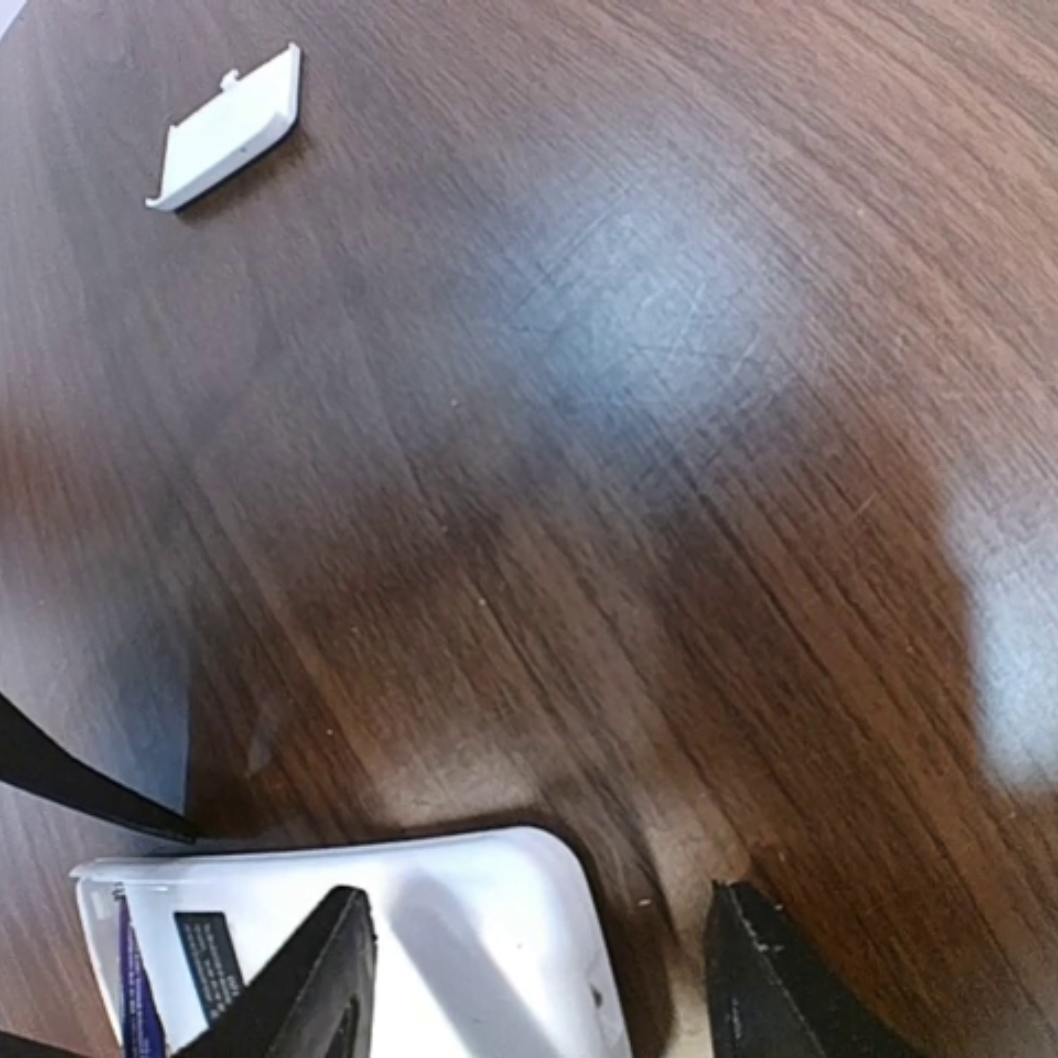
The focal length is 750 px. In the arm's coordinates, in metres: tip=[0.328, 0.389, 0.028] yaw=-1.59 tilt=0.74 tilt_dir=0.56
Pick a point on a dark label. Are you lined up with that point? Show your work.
Dark label: at (206, 942)
Where the gripper would land, going straight down: (544, 922)
Error right in the picture ≈ -0.068 m
Error up in the picture ≈ -0.018 m
Picture right, in the arm's axes = (cos(yaw), sin(yaw)) = (cos(-1.59), sin(-1.59)) = (-0.019, -1.000)
Picture up, in the arm's axes = (-sin(yaw), cos(yaw)) = (1.000, -0.019)
Move = error right * picture right + error up * picture up = -0.068 * (-0.019, -1.000) + (-0.018) * (1.000, -0.019) = (-0.017, 0.068) m
Target = tip + move = (0.328, 0.389) + (-0.017, 0.068) = (0.311, 0.457) m
Distance to move = sqrt((-0.017)^2 + 0.068^2) = 0.070 m
Lined up (within 0.02 m)? 0.070 >= 0.02, so no
